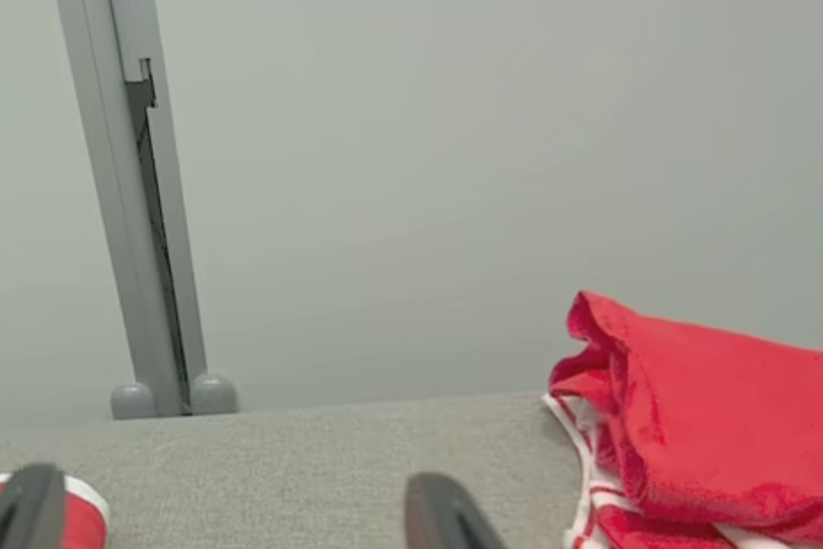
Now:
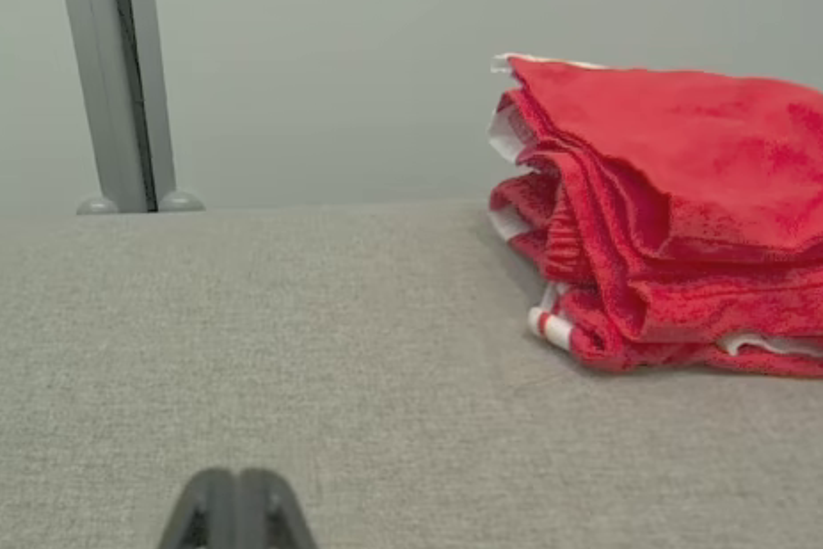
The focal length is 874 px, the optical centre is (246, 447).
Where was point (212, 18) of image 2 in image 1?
[238, 219]
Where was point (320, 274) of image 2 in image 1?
[352, 491]
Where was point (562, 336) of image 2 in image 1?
out of view
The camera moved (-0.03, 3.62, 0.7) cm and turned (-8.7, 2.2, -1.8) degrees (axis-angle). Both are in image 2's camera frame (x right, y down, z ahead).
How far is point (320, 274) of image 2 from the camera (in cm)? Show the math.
In image 1: (352, 491)
Lens distortion: small
Corrected for the turn = (352, 491) rotated by (8.7, -2.2, 1.8) degrees = (319, 361)
Parallax in y = 361 − 274 = 87 px
Pixels from centre = 361 − 447 = -86 px
Depth = (focal length × move down − pixels from centre × move ahead) / parallax = (874 × 3.62 − (-86) × 0.7) / 87 = (3163.88 − (-60.2)) / 87 = 3224.08 / 87 = 37.1 cm
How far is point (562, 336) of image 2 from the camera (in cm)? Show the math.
In image 1: out of view, so can't triangulate
Depth ≈ 30.7 cm
